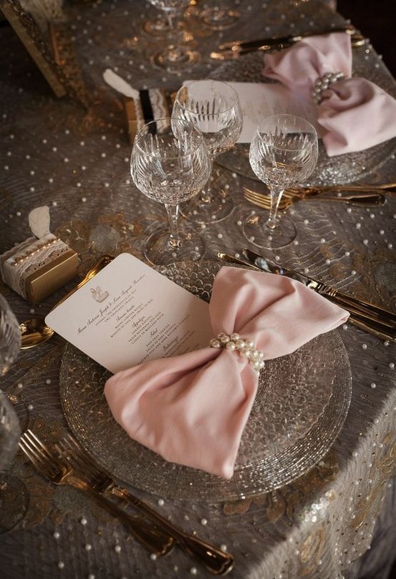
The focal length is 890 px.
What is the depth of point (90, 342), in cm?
100.0
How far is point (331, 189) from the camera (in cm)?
120.2
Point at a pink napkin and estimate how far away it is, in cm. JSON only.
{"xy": [218, 378], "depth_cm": 92.0}
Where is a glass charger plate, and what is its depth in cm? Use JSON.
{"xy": [268, 430], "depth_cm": 93.1}
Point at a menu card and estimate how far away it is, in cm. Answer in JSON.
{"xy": [131, 316], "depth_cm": 102.2}
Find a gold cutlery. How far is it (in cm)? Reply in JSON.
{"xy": [161, 523], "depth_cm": 88.8}
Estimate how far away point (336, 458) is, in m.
0.939
